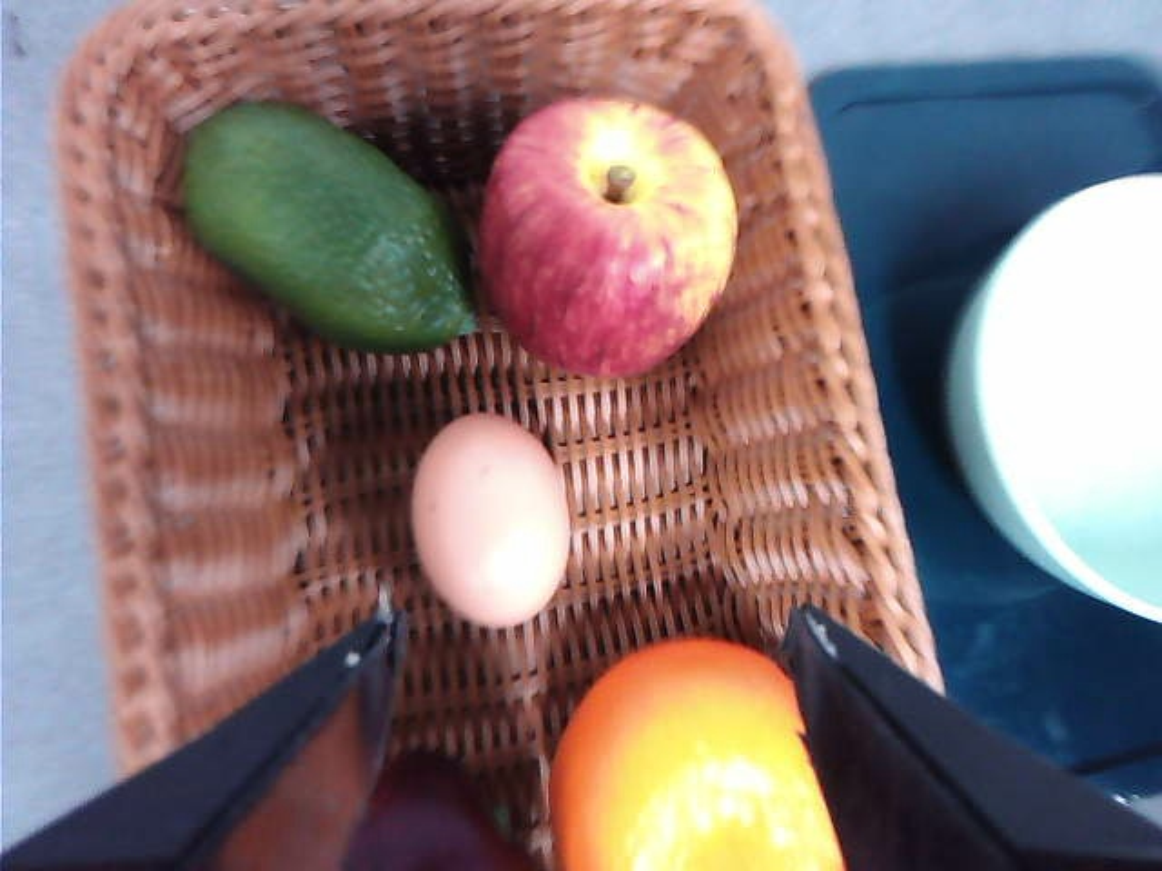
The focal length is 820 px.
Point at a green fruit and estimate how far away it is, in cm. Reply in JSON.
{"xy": [293, 198], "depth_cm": 20.5}
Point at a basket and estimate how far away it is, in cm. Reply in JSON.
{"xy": [256, 449], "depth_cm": 23.6}
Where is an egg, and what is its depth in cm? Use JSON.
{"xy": [491, 507], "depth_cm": 21.9}
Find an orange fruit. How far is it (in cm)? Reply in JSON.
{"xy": [683, 772], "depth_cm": 19.7}
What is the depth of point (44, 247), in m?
0.26
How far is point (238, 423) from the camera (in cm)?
23.0
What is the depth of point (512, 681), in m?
0.25
